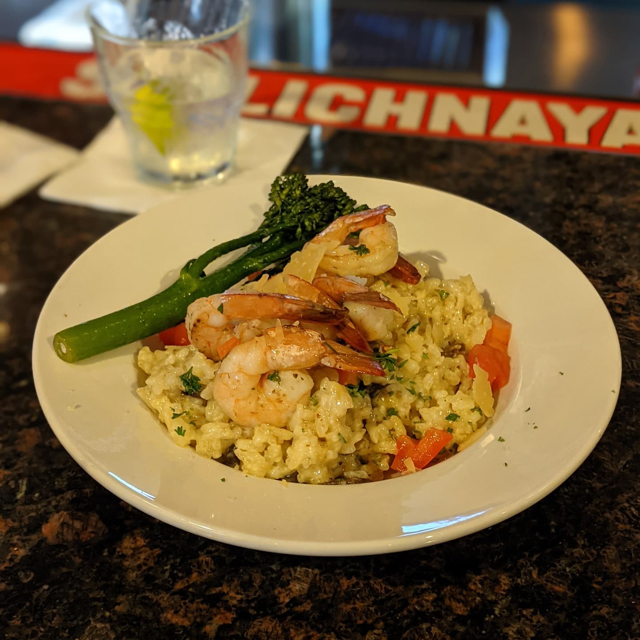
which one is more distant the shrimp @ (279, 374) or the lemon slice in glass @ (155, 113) the lemon slice in glass
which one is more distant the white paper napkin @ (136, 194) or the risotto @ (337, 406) the white paper napkin
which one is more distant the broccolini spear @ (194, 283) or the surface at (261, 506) the broccolini spear @ (194, 283)
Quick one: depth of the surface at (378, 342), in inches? about 19.8 inches
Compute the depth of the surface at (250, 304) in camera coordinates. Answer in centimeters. about 47.5 centimeters
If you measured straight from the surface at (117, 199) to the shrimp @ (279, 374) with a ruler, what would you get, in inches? about 11.2 inches
